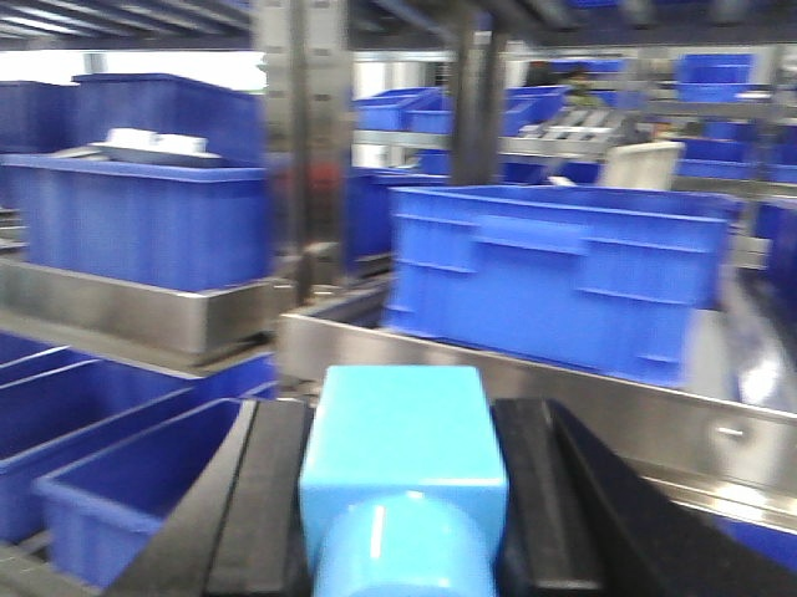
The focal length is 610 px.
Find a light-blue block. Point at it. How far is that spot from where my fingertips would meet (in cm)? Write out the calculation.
Where the fingertips would meet: pixel (398, 431), depth ≈ 12.0 cm
Light-blue block: pixel (400, 479), depth ≈ 8.8 cm
Ahead = object depth - fingertip depth = 8.8 - 12.0 = -3.2 cm
Right of the fingertips ≈ 0.0 cm
Down from the fingertips ≈ -0.1 cm
Straight-line distance = √(ahead² + right² + down²) = √((-3.2)² + 0.0² + (-0.1)²) = 3.2 cm
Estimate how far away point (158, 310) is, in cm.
76.2
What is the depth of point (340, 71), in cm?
73.5
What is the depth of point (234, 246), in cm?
78.2
